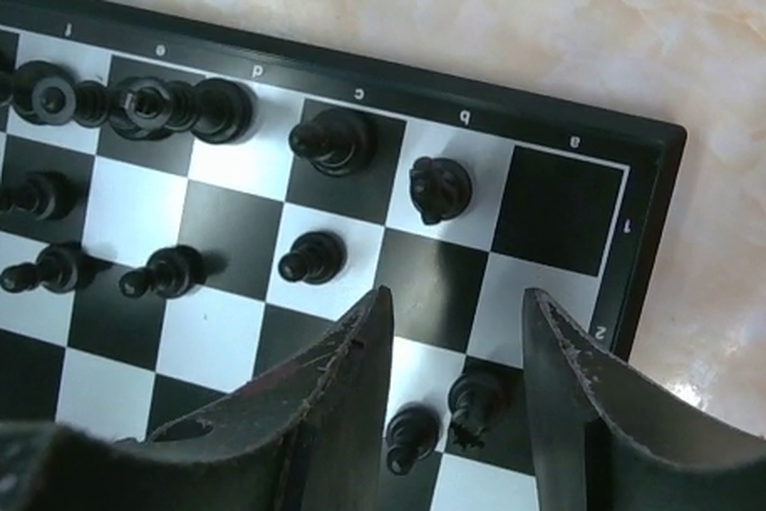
What displacement of the black pawn @ (315,258), in camera-frame left/right, up/down and forward/back, would make it coincide with the chessboard @ (553,200)? 67 mm right, 17 mm up, 1 mm forward
Does the black pawn measure narrower than 40 mm? Yes or no? Yes
